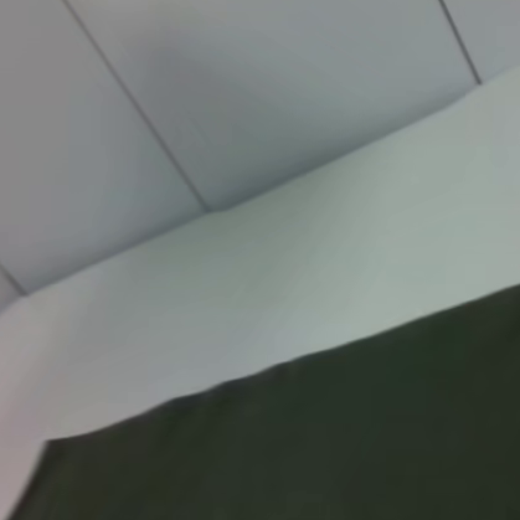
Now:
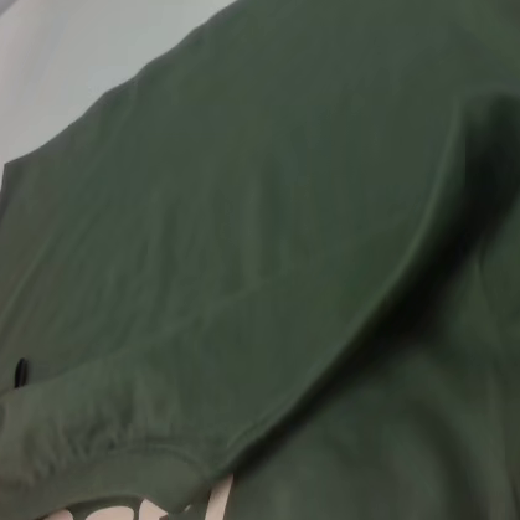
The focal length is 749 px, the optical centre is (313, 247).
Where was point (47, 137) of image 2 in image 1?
[99, 427]
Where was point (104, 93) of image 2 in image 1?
[170, 400]
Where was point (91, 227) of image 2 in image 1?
out of view
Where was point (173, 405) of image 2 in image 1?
out of view
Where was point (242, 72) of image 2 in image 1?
[326, 433]
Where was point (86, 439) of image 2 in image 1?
out of view
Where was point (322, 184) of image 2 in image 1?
out of view
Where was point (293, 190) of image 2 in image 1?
out of view
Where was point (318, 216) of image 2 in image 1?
out of view
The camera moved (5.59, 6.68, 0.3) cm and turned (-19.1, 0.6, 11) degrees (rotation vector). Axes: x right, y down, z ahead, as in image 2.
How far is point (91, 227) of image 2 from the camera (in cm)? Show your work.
In image 1: out of view, so can't triangulate
Estimated depth ≈ 52.1 cm
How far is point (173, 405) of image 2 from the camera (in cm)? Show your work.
In image 1: out of view, so can't triangulate
Estimated depth ≈ 35.3 cm
